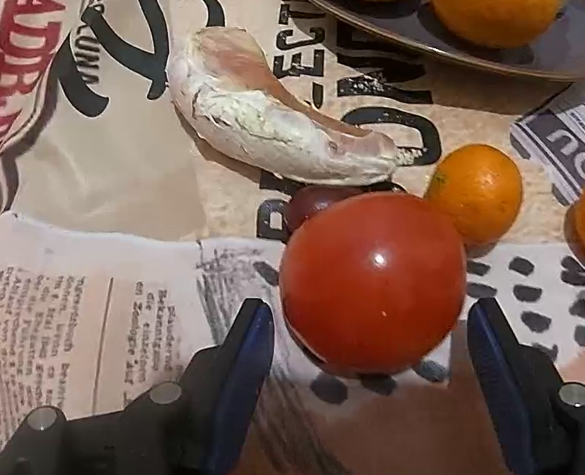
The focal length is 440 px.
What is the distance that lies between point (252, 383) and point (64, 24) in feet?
0.69

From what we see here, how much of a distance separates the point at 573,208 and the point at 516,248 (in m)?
0.04

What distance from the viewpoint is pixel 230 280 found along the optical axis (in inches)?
5.44

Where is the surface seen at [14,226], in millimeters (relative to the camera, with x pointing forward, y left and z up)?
(142, 104, 1)

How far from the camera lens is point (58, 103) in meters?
0.16

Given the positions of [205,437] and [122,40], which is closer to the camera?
[205,437]

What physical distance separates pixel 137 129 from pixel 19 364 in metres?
0.10

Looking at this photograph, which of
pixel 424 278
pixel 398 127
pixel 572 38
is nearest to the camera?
pixel 424 278

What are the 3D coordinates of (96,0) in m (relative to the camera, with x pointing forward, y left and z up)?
(0.177, 0.100, 0.109)

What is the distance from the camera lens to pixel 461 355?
0.12 meters

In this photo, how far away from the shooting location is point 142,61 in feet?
0.59

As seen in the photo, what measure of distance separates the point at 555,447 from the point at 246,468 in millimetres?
81

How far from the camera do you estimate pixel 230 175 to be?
0.510 feet

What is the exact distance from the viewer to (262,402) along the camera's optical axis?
0.12 metres

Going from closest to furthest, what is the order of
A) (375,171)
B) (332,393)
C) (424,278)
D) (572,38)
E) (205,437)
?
(205,437)
(424,278)
(332,393)
(375,171)
(572,38)

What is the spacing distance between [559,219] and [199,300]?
0.436 feet

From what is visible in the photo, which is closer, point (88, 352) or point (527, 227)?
point (88, 352)

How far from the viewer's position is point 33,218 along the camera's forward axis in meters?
0.14

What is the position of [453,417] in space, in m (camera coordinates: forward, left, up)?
(0.115, -0.044, -0.053)

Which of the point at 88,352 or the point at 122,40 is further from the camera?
the point at 122,40

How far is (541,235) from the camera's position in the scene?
0.473 ft

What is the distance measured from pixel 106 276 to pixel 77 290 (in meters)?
0.01

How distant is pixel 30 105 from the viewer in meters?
0.16
